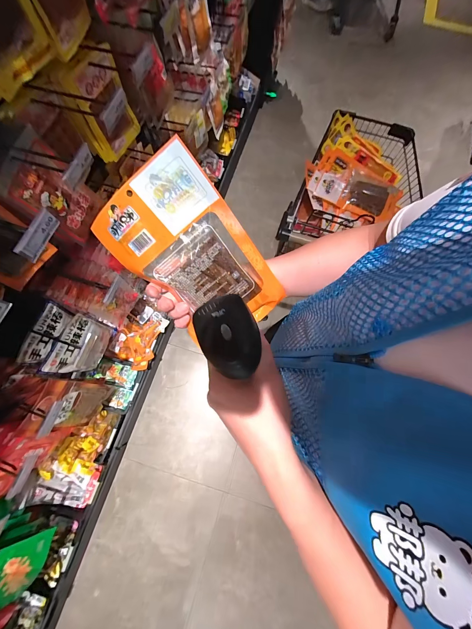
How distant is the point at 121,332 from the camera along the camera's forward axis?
3.860 feet

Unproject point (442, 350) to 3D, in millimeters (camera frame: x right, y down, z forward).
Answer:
(137, 24, 167)

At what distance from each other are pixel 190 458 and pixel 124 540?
43.5 centimetres

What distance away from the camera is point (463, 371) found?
15.5cm

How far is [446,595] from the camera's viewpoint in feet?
0.458

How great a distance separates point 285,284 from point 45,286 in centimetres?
92.7

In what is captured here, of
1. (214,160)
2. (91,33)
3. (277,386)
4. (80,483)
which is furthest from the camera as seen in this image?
(214,160)

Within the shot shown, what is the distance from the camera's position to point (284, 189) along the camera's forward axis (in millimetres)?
1852

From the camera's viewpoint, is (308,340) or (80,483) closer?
(308,340)

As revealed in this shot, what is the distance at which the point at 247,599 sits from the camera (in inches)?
46.65

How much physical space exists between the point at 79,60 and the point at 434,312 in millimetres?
962

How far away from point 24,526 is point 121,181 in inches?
48.89

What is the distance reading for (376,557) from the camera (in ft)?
0.587

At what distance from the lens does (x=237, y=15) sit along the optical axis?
47.19 inches

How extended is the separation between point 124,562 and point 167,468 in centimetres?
41.4

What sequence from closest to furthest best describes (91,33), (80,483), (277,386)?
(277,386) < (91,33) < (80,483)

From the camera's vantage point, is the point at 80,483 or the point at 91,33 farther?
the point at 80,483

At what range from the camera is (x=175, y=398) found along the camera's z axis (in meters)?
1.359

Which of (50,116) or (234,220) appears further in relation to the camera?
(50,116)

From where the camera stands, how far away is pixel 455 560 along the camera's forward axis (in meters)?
0.141

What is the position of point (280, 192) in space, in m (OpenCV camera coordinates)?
(0.327, -0.902, 1.852)

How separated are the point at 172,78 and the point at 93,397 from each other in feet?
4.513

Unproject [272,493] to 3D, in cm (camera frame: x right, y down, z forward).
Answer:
(3.5, 17.2, 24.1)
